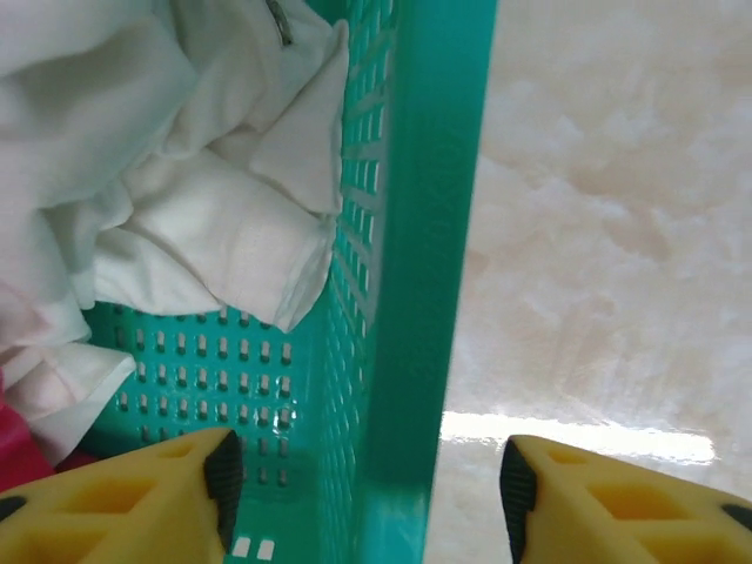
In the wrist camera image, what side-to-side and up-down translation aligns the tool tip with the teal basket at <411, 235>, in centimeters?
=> 0.6 cm to the right, 4.6 cm up
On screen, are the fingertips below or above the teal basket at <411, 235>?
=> below
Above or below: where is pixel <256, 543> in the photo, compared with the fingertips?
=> below
